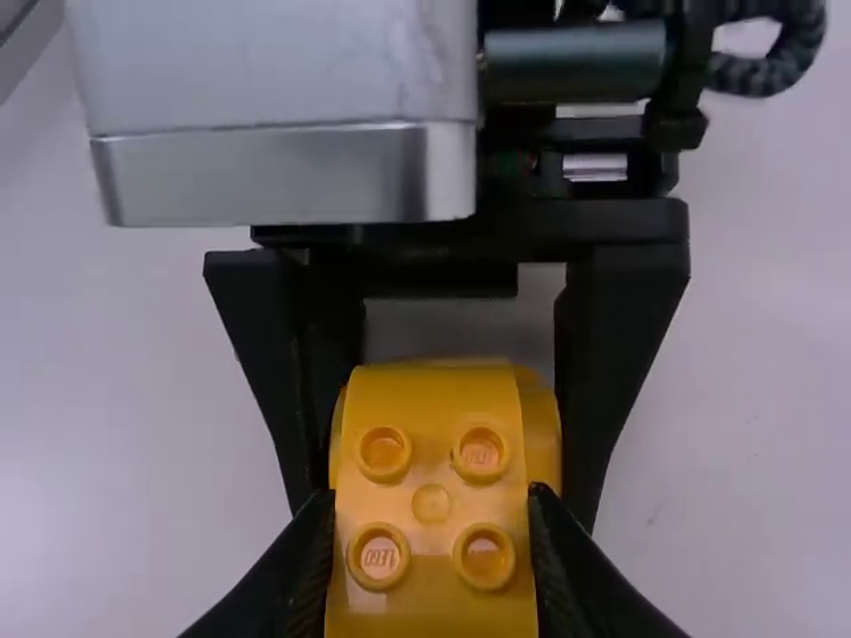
viewer distance to the rounded yellow brick at (432, 503) (centimetres) = 8
